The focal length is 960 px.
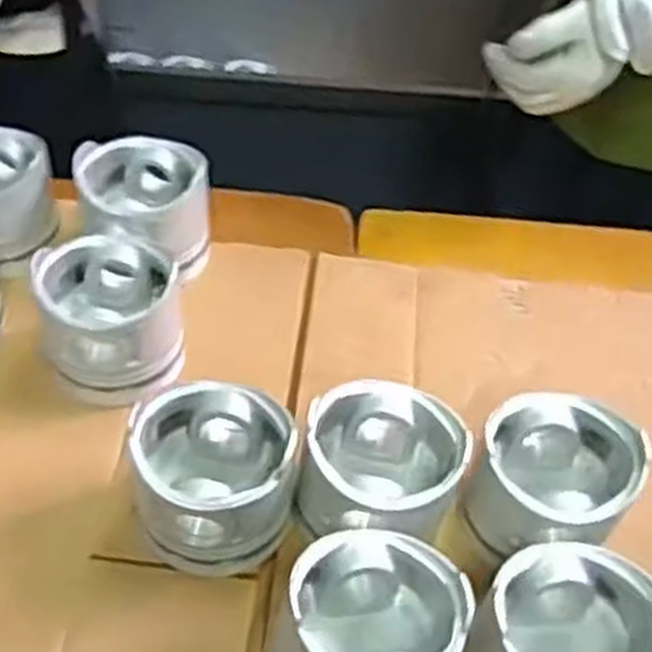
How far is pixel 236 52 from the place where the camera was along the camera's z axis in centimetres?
219.8

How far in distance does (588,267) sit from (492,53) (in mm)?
199

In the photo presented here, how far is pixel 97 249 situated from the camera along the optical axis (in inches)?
29.01

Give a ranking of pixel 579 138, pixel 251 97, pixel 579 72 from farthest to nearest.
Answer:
pixel 251 97 > pixel 579 138 > pixel 579 72

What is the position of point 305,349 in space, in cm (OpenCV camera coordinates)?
(-1.7, 1.9, 76.8)

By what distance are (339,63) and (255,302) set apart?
1602 millimetres

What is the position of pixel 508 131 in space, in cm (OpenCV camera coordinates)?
(24.3, -25.7, 134.3)

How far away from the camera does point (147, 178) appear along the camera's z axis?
83.2 centimetres

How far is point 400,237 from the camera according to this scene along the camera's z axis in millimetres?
884

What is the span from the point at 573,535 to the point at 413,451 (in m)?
0.118

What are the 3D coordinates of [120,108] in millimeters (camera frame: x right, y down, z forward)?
(-316, -330, 1513)

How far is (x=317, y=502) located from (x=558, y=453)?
170mm

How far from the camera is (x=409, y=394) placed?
63.6cm

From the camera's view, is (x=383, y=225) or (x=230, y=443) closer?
(x=230, y=443)

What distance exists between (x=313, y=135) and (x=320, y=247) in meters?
0.699

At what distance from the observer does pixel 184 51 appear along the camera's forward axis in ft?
7.061

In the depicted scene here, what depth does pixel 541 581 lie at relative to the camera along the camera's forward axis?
1.842 feet

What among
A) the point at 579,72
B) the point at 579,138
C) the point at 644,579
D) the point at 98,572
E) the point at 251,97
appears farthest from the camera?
the point at 251,97

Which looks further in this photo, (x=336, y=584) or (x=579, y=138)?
(x=579, y=138)

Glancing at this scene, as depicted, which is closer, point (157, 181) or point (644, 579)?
point (644, 579)

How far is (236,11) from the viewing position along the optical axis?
84.79 inches

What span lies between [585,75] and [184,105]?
817mm

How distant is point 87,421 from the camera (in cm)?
70.2
